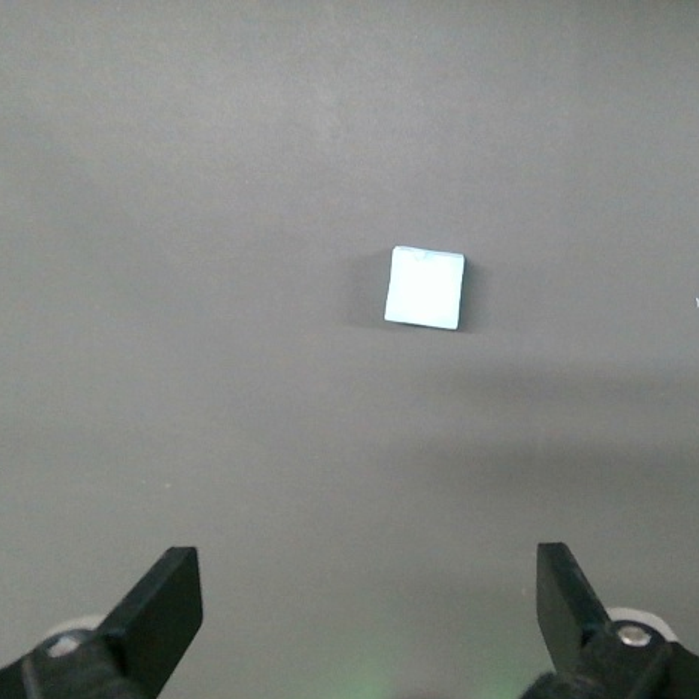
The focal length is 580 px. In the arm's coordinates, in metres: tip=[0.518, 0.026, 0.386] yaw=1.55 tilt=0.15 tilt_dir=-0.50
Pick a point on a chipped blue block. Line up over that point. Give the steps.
Chipped blue block: at (424, 297)
Where the gripper would land: (424, 340)
Offset right in the image: about 0.001 m
Offset up in the image: about 0.043 m
Image right, in the arm's axes = (cos(yaw), sin(yaw)) = (cos(1.55), sin(1.55)) = (0.021, 1.000)
Image up, in the arm's axes = (-sin(yaw), cos(yaw)) = (-1.000, 0.021)
Move = offset right * image right + offset up * image up = 0.001 * (0.021, 1.000) + 0.043 * (-1.000, 0.021) = (-0.043, 0.002) m
Goal = tip + move = (0.518, 0.026) + (-0.043, 0.002) = (0.475, 0.028) m
Distance to move = sqrt((-0.043)^2 + 0.002^2) = 0.043 m
Already lined up (within 0.02 m)? 0.043 >= 0.02, so no
